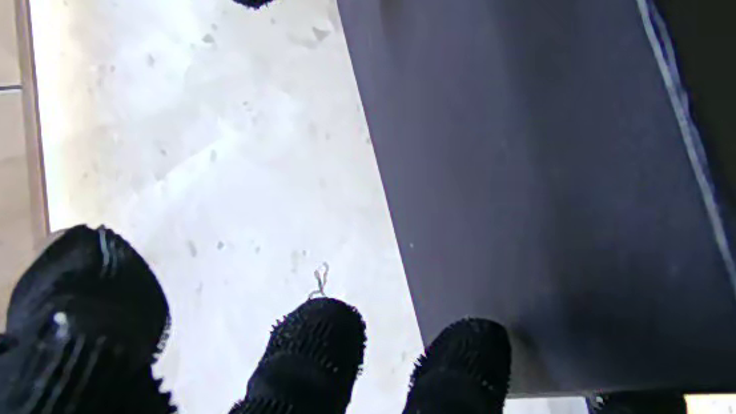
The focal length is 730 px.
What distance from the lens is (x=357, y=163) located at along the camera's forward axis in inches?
19.88

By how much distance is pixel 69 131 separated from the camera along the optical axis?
43.5cm

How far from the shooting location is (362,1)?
0.733 feet

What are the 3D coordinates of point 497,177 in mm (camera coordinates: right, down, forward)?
(28, -6, 164)

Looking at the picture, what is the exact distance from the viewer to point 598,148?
0.420 feet

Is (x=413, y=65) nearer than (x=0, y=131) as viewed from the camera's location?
Yes

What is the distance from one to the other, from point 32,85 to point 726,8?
1.379 ft

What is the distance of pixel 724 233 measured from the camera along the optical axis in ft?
0.35

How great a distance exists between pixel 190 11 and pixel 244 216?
0.16 m

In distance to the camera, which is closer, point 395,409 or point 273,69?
point 395,409

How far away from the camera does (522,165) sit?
0.15 meters

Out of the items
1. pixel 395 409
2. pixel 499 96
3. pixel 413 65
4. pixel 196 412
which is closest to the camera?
pixel 499 96

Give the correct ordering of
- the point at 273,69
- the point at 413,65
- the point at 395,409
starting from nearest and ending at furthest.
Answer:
the point at 413,65, the point at 395,409, the point at 273,69

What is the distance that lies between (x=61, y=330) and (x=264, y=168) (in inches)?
15.75

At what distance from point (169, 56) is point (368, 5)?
29.7 cm

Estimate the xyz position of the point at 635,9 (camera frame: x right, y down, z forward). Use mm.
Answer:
(40, -29, 114)

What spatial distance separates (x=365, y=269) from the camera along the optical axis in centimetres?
47.9

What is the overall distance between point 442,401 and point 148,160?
1.133ft

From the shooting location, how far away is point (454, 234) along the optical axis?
18.9cm

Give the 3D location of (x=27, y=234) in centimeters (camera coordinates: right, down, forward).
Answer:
(-19.5, 1.6, 40.0)

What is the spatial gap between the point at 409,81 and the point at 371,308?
0.29 m

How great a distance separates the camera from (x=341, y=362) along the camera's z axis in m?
0.15

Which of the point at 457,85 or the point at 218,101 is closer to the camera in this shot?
the point at 457,85
